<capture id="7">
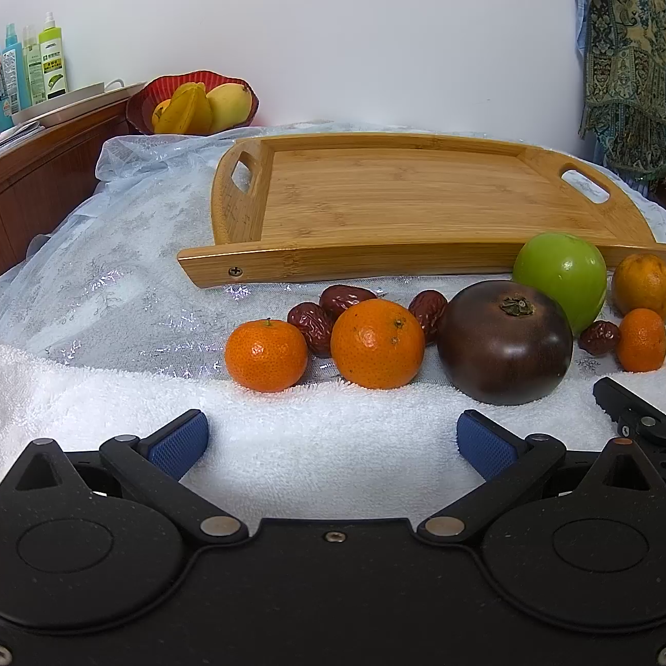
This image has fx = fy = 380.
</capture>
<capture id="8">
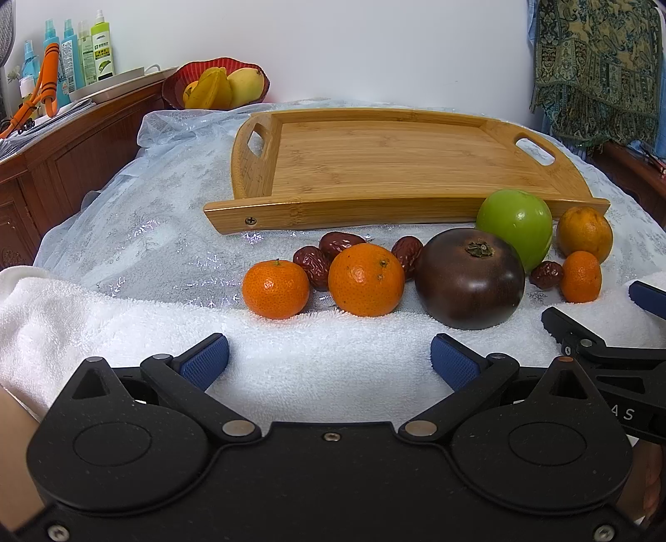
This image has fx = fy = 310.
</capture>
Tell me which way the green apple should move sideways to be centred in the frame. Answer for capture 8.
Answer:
left
